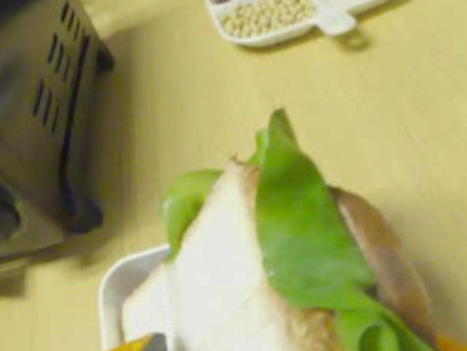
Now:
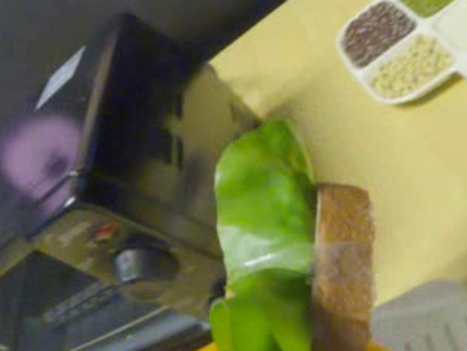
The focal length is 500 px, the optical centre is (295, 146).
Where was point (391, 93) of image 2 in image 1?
[239, 33]
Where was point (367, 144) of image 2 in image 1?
[198, 77]
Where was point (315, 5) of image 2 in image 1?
out of view
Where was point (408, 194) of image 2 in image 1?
[224, 133]
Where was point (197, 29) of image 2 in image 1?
out of view
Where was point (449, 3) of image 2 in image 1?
out of view
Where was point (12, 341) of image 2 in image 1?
out of view
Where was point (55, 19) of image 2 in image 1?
out of view
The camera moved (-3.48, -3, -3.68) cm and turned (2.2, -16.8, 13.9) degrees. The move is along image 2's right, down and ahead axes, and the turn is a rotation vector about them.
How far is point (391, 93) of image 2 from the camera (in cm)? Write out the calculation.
In image 1: (239, 33)
Lens distortion: too large to triangulate
Estimated depth ≈ 38.8 cm
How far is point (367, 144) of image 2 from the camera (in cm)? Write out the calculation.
In image 1: (198, 77)
Lens distortion: too large to triangulate
Estimated depth ≈ 38.7 cm
